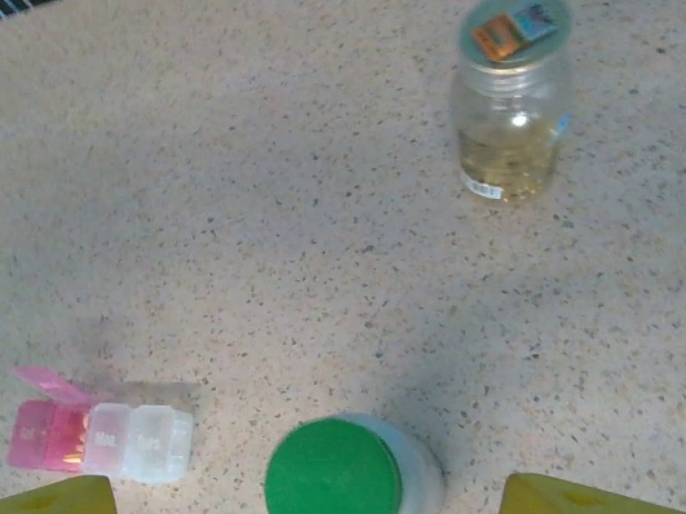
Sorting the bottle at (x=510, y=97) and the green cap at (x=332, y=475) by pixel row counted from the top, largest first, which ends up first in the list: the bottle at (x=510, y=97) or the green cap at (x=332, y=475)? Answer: The green cap
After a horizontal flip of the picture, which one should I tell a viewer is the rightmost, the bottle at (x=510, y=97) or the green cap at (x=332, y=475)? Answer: The green cap
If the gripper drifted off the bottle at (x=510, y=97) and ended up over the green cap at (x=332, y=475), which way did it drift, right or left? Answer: Left
